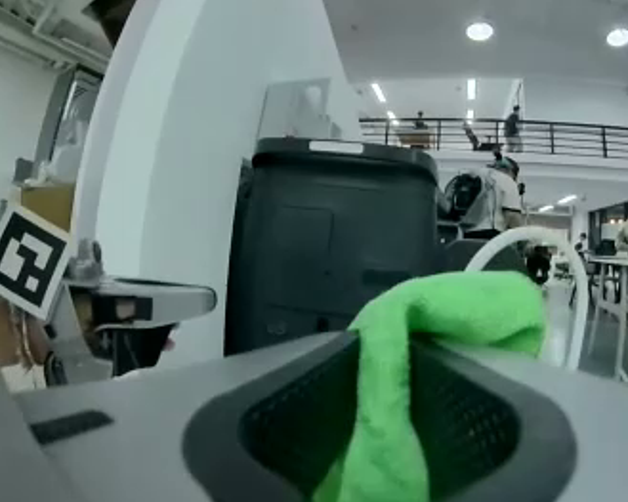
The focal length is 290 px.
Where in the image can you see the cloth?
[382, 464]

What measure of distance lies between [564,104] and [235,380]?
6.663 metres

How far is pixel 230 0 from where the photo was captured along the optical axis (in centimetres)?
53.6

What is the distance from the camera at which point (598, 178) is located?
354.1 cm

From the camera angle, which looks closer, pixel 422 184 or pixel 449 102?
pixel 422 184

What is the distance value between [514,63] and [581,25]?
1.536 metres

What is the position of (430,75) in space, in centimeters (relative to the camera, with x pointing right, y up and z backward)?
(234.5, 372.5, -502.3)

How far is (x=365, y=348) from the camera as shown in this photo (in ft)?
0.351

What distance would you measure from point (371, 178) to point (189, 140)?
41.5 centimetres

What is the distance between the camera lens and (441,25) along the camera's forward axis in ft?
12.493

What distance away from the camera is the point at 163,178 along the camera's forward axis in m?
0.539

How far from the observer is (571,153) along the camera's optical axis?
3.778 meters

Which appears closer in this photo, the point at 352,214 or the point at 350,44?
the point at 352,214

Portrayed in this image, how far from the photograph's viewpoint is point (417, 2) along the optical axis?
11.476 ft

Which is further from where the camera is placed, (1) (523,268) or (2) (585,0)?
(2) (585,0)

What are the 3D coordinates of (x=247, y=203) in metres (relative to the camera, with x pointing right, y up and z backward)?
(-0.185, 0.127, -0.802)

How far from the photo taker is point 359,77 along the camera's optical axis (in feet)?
18.095

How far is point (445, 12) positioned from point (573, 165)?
3761 mm
